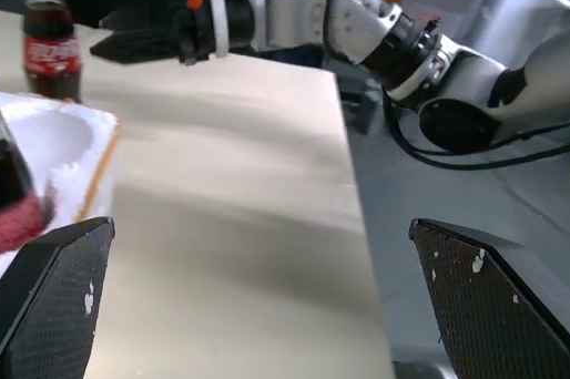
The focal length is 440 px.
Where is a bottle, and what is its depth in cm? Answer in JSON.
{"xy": [51, 50], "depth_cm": 40.6}
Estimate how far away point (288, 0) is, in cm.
37.6
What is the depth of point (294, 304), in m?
0.340
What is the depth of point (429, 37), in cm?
37.7
